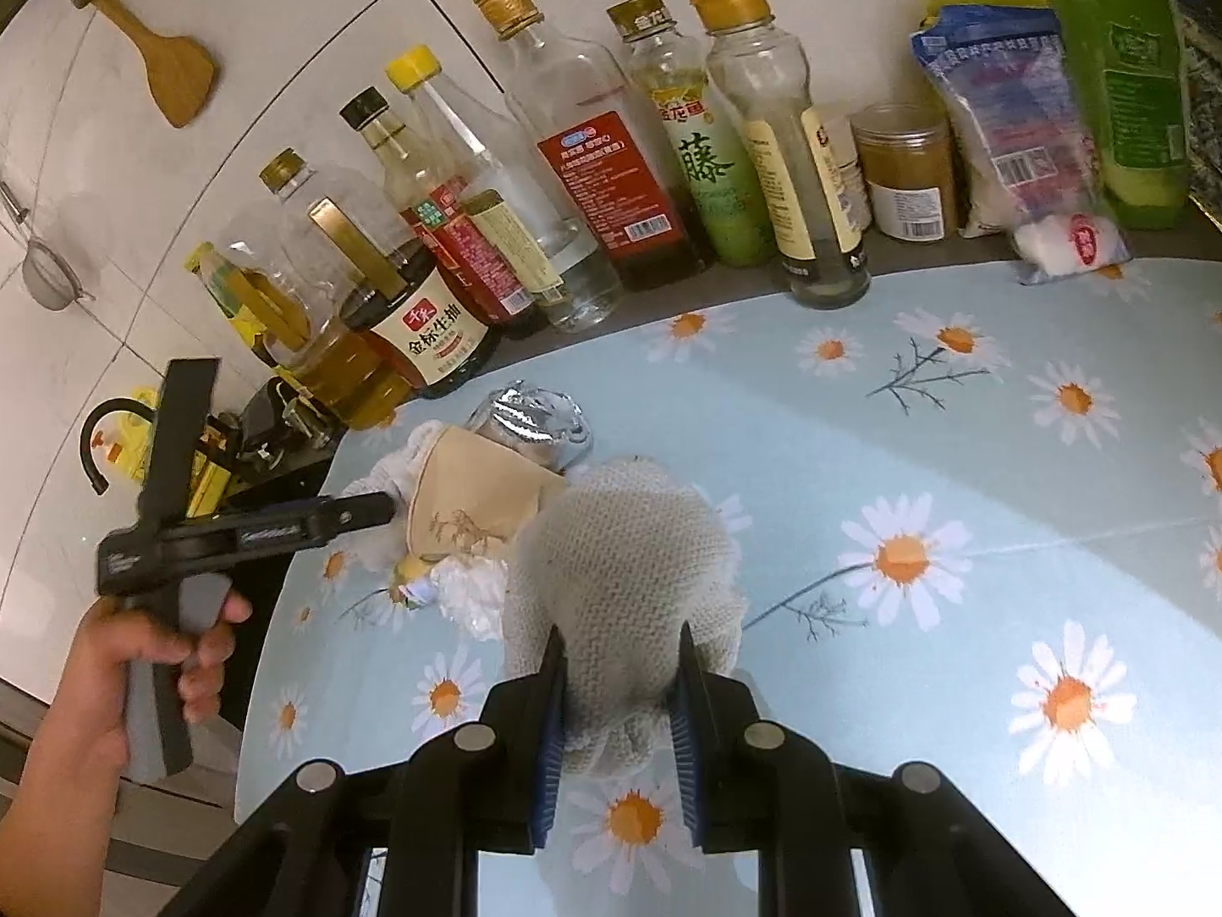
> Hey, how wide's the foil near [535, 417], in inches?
about 2.6 in
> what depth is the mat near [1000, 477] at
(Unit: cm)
about 18.8 cm
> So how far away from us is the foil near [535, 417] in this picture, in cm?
about 27.9 cm
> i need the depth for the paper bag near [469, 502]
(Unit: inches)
about 9.6 in
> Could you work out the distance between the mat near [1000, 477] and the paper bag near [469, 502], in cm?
about 25.1 cm
